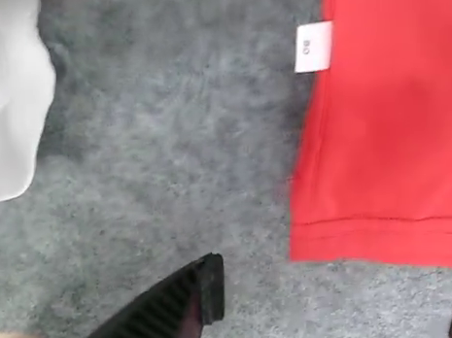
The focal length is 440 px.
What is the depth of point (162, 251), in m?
0.197
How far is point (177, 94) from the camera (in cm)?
17.3
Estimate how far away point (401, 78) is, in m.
0.154
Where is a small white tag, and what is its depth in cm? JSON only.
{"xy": [313, 48], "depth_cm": 14.2}
